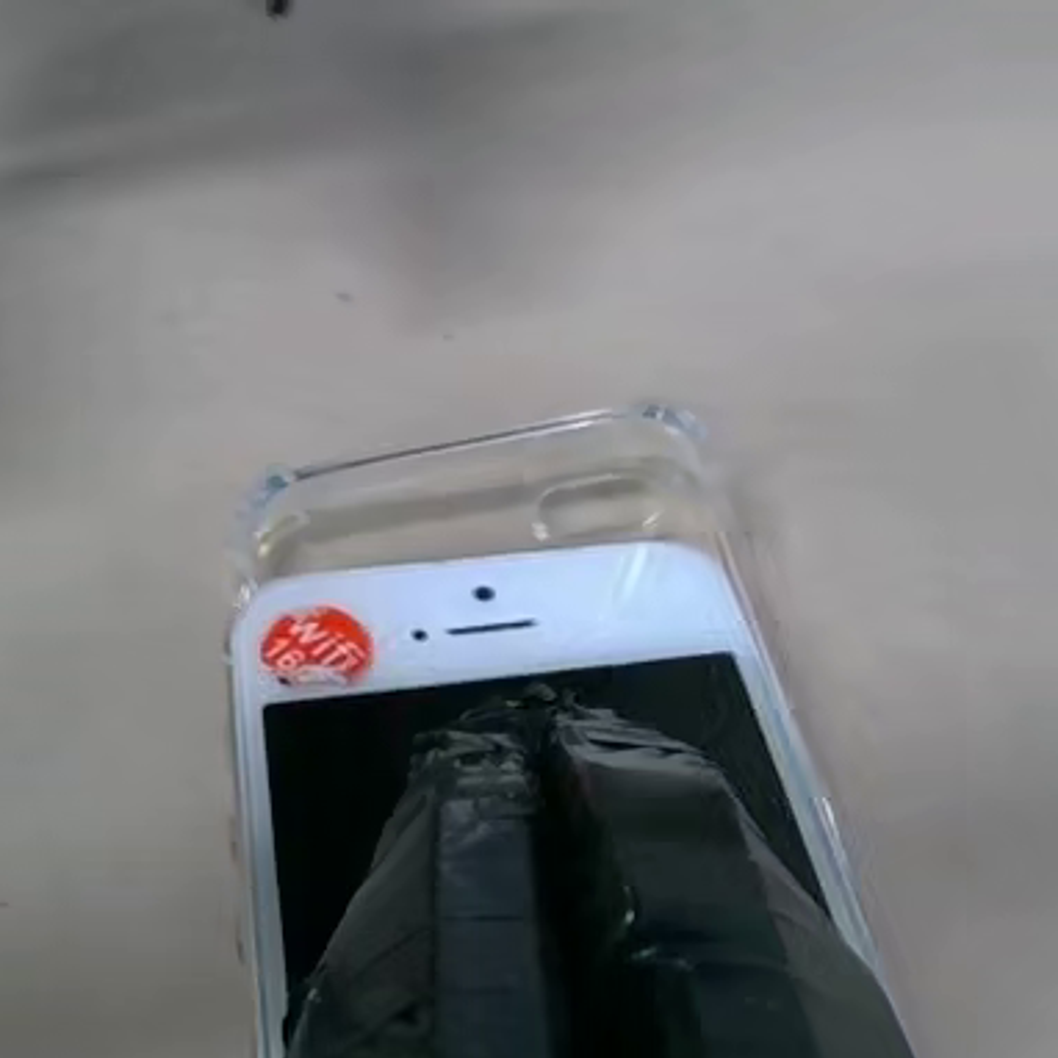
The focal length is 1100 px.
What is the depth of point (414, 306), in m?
0.148
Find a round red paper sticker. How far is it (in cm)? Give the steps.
Location: (319, 643)
Edges: (261, 645), (372, 645)
Span in the image = 372 - 261 = 111 px
Real span: about 1.2 cm
Depth = focal length * real span / span in the image = 1100 * 1.2 / 111 = 11.9 cm
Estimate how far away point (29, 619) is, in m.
0.128
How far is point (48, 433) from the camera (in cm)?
14.2
